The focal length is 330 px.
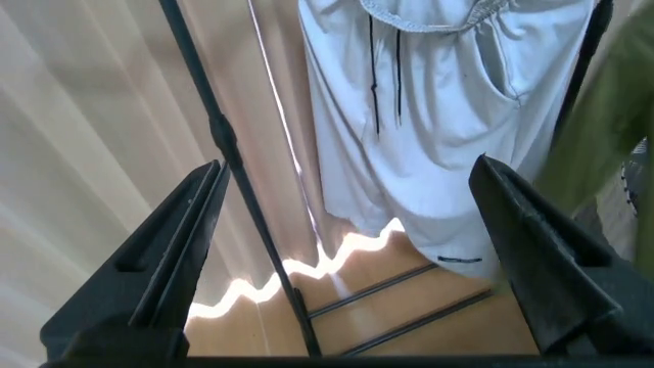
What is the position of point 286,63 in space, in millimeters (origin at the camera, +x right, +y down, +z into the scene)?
(-75, -244, 674)

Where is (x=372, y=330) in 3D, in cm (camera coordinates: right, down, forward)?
(15.1, 45.6, 101.9)

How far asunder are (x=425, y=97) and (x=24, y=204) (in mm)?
819

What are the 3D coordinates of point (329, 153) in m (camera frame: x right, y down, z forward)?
(0.012, -0.060, 0.674)

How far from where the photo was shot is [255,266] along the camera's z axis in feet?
3.40

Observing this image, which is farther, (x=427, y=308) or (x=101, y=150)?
(x=427, y=308)

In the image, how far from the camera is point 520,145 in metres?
0.48

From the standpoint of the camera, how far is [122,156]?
689 mm

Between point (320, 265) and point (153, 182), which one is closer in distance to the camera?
point (153, 182)

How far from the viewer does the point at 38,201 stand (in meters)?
0.69

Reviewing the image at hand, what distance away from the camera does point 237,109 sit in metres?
0.70

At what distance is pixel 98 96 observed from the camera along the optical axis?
1.979 feet

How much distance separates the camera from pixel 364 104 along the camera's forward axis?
0.56 m

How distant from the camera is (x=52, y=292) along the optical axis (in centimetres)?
85.5

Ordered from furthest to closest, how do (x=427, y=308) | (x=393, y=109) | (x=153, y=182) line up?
(x=427, y=308) > (x=153, y=182) > (x=393, y=109)

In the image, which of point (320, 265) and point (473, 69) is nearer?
point (473, 69)

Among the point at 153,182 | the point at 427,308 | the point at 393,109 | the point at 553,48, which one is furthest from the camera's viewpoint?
the point at 427,308

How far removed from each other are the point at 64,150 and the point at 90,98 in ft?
0.42

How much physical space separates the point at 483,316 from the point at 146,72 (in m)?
1.09

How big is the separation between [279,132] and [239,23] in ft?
0.81

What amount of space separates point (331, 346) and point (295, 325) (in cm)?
12.7

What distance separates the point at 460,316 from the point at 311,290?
0.48 meters

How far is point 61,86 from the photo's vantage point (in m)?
0.57
